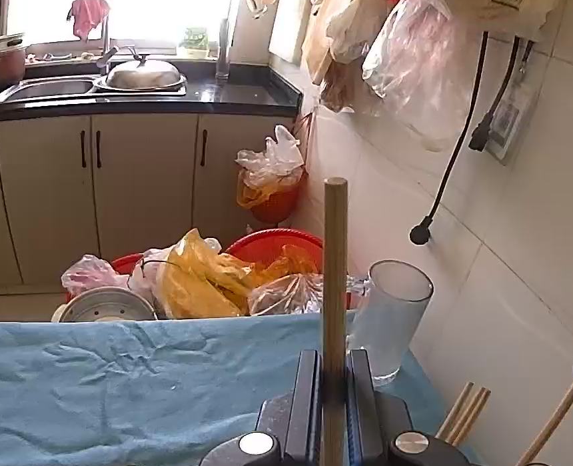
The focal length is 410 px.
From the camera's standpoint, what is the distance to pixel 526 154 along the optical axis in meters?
0.487

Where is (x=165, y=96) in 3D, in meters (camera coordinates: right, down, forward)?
(-0.419, -0.465, 1.306)

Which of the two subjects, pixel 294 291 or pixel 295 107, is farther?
pixel 295 107

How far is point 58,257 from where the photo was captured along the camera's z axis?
1.422m

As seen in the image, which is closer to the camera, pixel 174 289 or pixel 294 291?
pixel 174 289

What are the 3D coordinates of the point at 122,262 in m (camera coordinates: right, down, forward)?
(-0.387, 0.064, 0.911)

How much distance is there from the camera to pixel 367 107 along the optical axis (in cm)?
91.5

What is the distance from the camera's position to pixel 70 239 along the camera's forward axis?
55.19 inches

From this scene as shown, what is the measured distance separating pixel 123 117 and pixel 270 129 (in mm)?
509

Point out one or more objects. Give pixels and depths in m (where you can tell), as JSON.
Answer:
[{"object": "upright wooden chopstick", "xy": [334, 279]}, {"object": "tall empty glass", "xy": [394, 326]}, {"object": "blue cloth", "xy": [71, 399], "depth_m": 0.407}]

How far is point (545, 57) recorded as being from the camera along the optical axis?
0.434 m

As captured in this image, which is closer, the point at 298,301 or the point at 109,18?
the point at 298,301

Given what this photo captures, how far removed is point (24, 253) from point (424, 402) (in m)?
1.506

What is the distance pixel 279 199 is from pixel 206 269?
0.497 meters

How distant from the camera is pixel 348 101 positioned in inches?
38.90

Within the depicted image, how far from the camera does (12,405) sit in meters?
0.374

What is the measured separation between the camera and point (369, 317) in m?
0.469

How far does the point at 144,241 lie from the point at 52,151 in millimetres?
490
